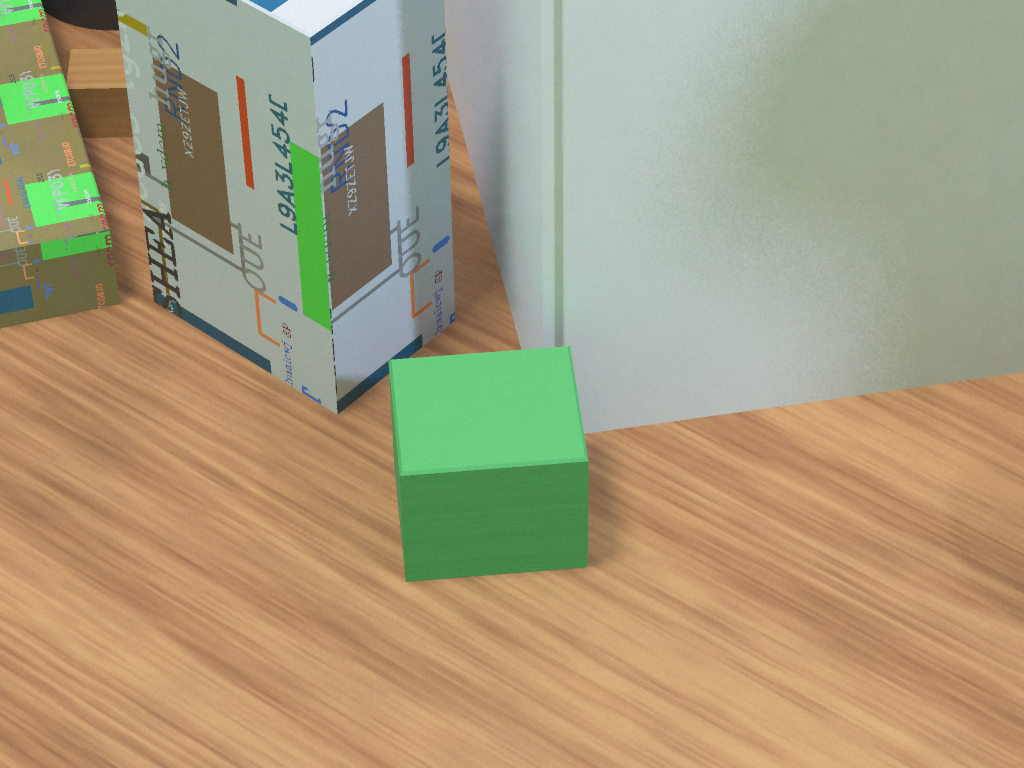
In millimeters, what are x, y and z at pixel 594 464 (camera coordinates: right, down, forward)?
(27, 27, 1023)

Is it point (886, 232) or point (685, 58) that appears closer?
point (685, 58)

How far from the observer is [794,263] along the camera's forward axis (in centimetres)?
99.6

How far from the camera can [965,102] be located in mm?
962

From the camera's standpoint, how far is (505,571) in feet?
3.24

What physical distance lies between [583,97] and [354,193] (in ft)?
0.31

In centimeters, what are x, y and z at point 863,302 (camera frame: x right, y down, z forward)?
(11.6, -2.7, 101.5)

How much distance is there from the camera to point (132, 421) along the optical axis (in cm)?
104.0

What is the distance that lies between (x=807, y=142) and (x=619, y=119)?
0.207 ft

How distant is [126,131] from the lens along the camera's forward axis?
1145mm

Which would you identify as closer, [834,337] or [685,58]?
[685,58]

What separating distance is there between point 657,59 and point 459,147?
0.22 meters

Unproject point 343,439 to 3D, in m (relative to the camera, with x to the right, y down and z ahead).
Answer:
(-0.057, 0.019, 1.033)

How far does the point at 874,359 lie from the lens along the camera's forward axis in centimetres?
103.4

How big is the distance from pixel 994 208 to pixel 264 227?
9.35 inches

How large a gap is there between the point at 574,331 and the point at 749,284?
5.9cm

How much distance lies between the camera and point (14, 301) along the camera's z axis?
1066 mm

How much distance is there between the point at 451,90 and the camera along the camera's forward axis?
1.16m

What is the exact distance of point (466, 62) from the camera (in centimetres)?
110.6

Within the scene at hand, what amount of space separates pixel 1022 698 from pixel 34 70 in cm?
42.8
